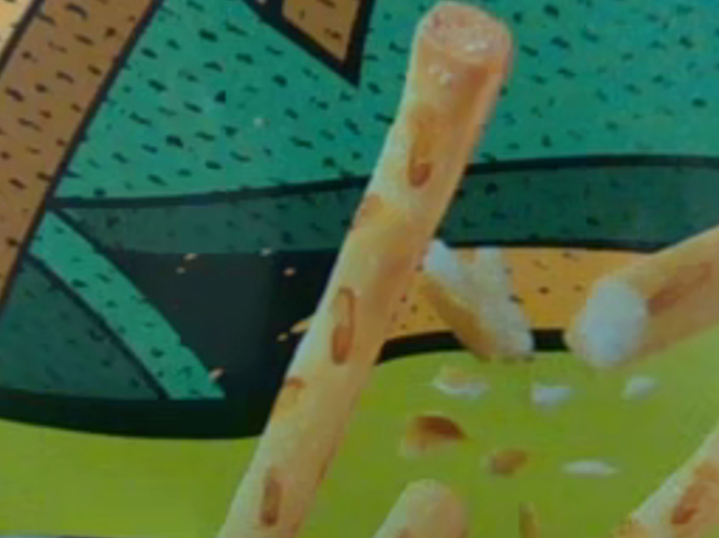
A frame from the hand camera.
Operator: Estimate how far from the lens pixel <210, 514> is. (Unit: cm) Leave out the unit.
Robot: 5.7
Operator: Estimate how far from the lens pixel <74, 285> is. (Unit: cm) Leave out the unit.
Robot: 5.4
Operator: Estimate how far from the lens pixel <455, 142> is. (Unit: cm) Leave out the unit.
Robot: 5.4
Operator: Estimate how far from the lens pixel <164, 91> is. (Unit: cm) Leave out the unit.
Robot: 5.2
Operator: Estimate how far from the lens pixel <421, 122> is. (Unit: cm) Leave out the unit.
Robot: 5.4
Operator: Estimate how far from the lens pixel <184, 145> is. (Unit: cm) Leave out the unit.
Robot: 5.3
